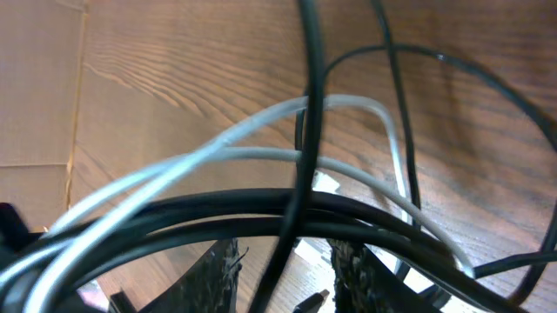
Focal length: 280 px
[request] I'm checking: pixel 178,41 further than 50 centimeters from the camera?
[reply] Nope.
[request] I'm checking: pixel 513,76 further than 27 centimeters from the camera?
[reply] Nope.
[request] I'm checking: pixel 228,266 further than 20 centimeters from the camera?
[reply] Nope.
